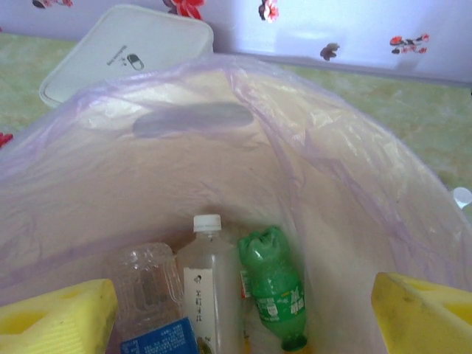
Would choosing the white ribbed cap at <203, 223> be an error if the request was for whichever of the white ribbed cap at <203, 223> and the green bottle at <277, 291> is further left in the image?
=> no
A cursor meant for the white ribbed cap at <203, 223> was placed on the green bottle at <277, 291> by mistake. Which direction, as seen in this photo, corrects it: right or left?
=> left
